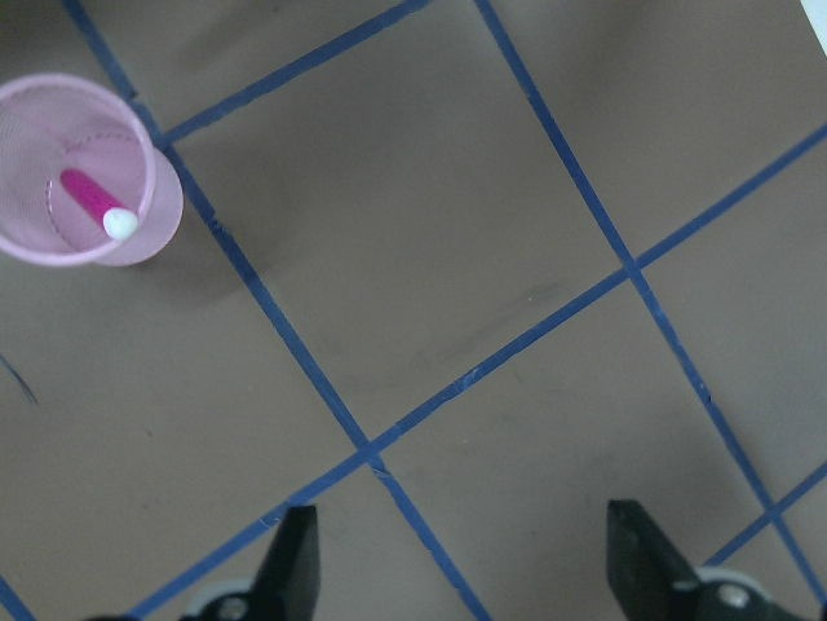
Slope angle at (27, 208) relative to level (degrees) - 88 degrees
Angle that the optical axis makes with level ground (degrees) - 79 degrees
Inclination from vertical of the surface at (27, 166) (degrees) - 2 degrees
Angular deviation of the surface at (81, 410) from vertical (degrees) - 90 degrees
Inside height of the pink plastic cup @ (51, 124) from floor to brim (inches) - 3.6 in
